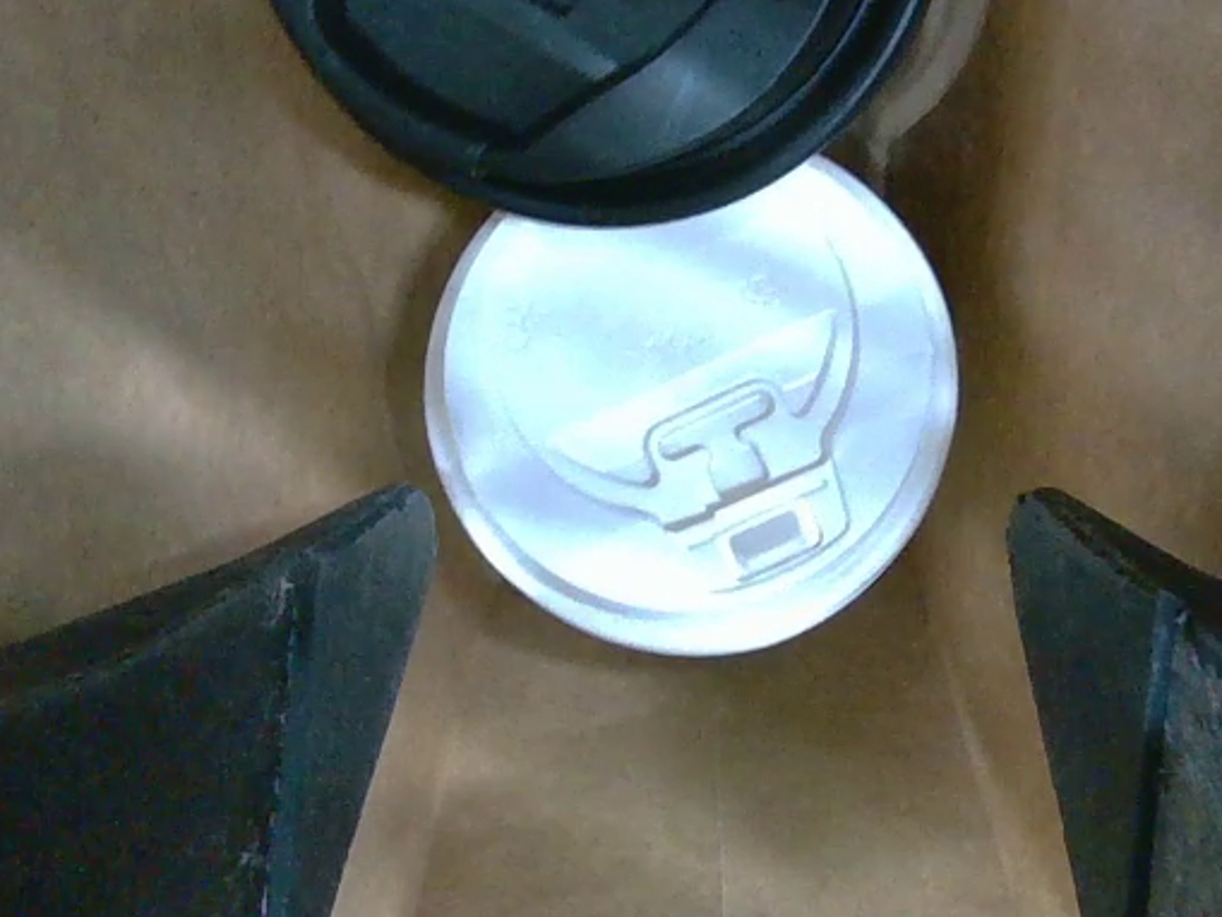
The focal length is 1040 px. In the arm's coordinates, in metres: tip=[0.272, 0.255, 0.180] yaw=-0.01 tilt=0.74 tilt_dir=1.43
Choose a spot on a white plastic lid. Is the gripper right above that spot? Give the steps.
White plastic lid: at (692, 373)
Going straight down, the gripper lands at: (696, 452)
Gap right in the picture ≈ 0.000 m
Gap up in the picture ≈ 0.014 m
Picture right, in the arm's axes = (cos(yaw), sin(yaw)) = (cos(-0.01), sin(-0.01)) = (1.000, -0.010)
Picture up, in the arm's axes = (-sin(yaw), cos(yaw)) = (0.010, 1.000)
Move = gap right * picture right + gap up * picture up = 0.000 * (1.000, -0.010) + 0.014 * (0.010, 1.000) = (0.000, 0.014) m
Goal = tip + move = (0.272, 0.255) + (0.000, 0.014) = (0.272, 0.269) m
Length of the move = sqrt(0.000^2 + 0.014^2) = 0.014 m
Lined up (within 0.02 m)? 0.014 < 0.02, so yes
